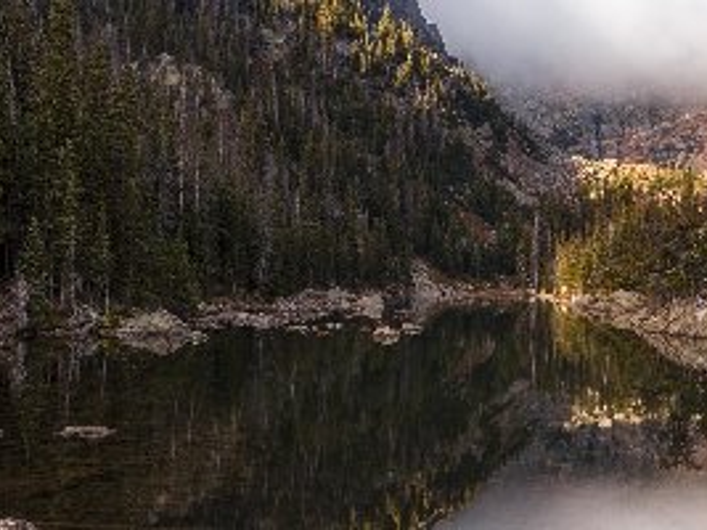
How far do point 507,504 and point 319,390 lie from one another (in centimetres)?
2694

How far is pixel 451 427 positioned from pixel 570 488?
1389cm

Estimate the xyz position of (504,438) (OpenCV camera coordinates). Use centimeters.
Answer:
(821, 946, 6180)

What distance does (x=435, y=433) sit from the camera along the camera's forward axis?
202 ft

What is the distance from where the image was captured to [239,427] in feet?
182

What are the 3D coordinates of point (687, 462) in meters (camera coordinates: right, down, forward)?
(16.36, 9.74, 54.67)

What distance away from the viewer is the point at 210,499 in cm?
3944

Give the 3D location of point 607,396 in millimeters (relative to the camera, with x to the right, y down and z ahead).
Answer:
(17520, 9085, 77548)

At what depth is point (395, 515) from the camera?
42203 millimetres

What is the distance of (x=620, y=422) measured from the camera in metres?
66.6

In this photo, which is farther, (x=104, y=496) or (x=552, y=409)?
(x=552, y=409)

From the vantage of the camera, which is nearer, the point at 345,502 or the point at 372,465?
the point at 345,502

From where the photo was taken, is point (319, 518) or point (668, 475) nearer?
point (319, 518)

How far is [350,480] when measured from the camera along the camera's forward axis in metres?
47.1

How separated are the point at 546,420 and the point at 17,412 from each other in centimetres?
3108

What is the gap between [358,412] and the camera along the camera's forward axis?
2583 inches

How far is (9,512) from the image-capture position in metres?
34.2

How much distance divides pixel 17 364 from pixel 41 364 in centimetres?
145

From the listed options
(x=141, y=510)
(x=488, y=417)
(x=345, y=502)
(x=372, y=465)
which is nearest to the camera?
(x=141, y=510)

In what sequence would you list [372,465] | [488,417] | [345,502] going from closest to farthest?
[345,502]
[372,465]
[488,417]

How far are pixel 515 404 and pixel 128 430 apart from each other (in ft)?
104

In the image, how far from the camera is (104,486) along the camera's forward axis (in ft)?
128

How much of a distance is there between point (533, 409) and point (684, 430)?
12.2 metres
